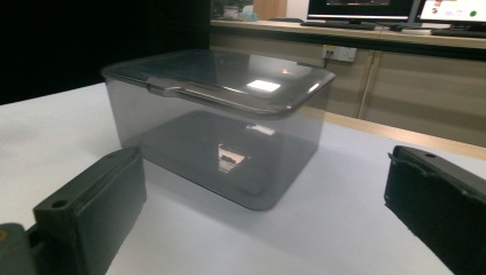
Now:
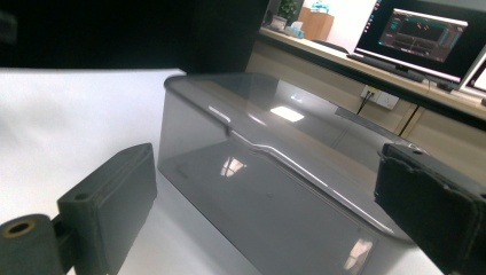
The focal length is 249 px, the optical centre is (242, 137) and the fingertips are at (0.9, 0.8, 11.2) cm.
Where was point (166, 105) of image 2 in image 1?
[108, 90]
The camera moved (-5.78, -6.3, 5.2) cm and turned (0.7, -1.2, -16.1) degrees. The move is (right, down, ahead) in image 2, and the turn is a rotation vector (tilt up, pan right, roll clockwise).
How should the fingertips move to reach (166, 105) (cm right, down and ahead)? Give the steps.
Match in image 1: (108, 90)
Lens distortion: small
Corrected for the turn = (108, 90) rotated by (-0.7, 1.2, 16.1) degrees = (133, 59)
Parallax in y = 59 − 105 = -46 px
Pixels from centre = 59 − 137 = -78 px
Depth = (focal length × move down − pixels from centre × move ahead) / parallax = (249 × (-6.3) − (-78) × 5.2) / (-46) = (-1568.7 − (-405.6)) / (-46) = -1163.1 / (-46) = 25.3 cm
Right of the camera = (x − centre x) × depth / focal length = (166 − 242) × 25.3 / 249 = -7.7 cm
Down from the camera = (y − centre y) × depth / focal length = (105 − 137) × 25.3 / 249 = -3.3 cm
From the fingertips = (right, down, depth) − fingertips = (-7.7, -3.3, 25.3) − (0.9, 0.8, 11.2) = (-8.6, -4.1, 14.1) cm
Between the fingers? no
